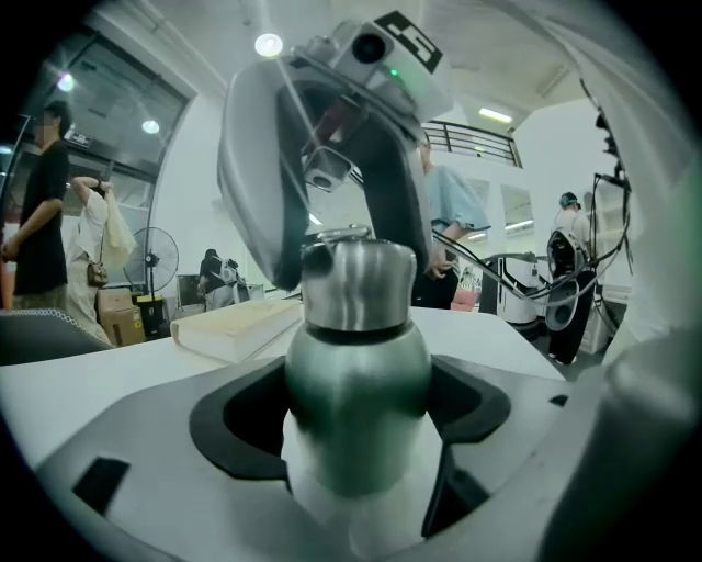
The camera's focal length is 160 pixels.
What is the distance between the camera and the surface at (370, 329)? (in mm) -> 68 mm
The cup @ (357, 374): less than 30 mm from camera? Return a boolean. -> False
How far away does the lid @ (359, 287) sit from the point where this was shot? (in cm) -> 6.4 cm
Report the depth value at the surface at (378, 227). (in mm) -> 101 mm
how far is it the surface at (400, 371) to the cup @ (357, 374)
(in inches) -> 0.8 in
